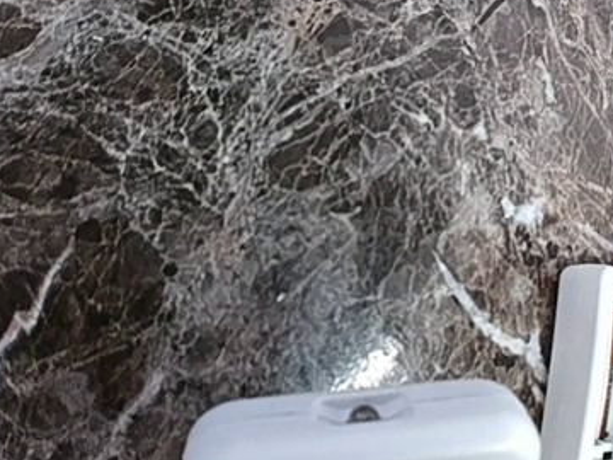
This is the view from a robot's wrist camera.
camera to the spot at x=41, y=123 distance pls
Answer in a sentence.
Answer: The spot at x=41, y=123 sits about 12.4 centimetres away.
Can you tell how far the spot at x=169, y=218 is from the camera? Tell me briefly.
Answer: Somewhere near 13.4 centimetres.
Which of these two is further from the camera: the spot at x=305, y=348, the spot at x=501, y=350? Answer in a sentence.
Answer: That would be the spot at x=501, y=350.
Give me the depth of the spot at x=474, y=293. Tell me briefly.
Answer: About 16.4 centimetres from the camera.
The spot at x=397, y=230 is how far from the camera? Tell me briefly.
Answer: About 15.6 centimetres.
Depth estimate for the spot at x=487, y=266, please. Tell me briefly.
Answer: About 16.7 centimetres from the camera.
Tell me the distance between the spot at x=169, y=218 and the spot at x=487, y=266. Tell me briefly.
Answer: Close to 9.2 centimetres.
